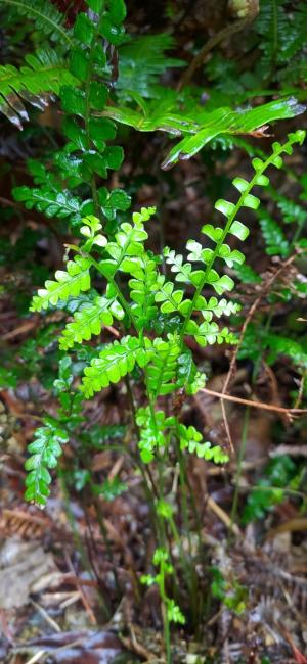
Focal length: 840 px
Q: How far back from the lens is the bright green foliage at <43, 460>?
[A] 27.2 centimetres
[B] 41.8 centimetres
[C] 98.6 centimetres
[D] 64.2 centimetres
A: B
Q: How far from the camera would you say the fern stem at <239, 470> is?
[A] 56.5 centimetres
[B] 111.1 centimetres
[C] 218.5 centimetres
A: A
Q: In this picture, how far from the camera is pixel <207, 40>?
[A] 55.9 centimetres
[B] 103.6 centimetres
A: A
Q: The thin brown stick at <251, 316> — depth?
[A] 99.0 centimetres
[B] 26.0 centimetres
[C] 50.8 centimetres
A: C
Q: Work out how much farther pixel <47, 539> lies from the camera than pixel <287, 51> does.
[A] 3.4 centimetres
[B] 6.3 centimetres
[C] 11.7 centimetres
[D] 1.9 centimetres
A: C
Q: I want to know how far the large fern leaf at <63, 284> is from the camera.
[A] 17.3 centimetres
[B] 37.8 centimetres
[C] 7.9 centimetres
A: B
Q: how far apart pixel <205, 333> and pixel <207, 40>
[A] 40.5 centimetres
[B] 24.7 centimetres
[C] 15.1 centimetres
A: B
Q: How far from the camera would you say pixel <205, 333> is?
[A] 40.8 centimetres
[B] 6.1 centimetres
[C] 21.7 centimetres
[D] 11.5 centimetres
A: A
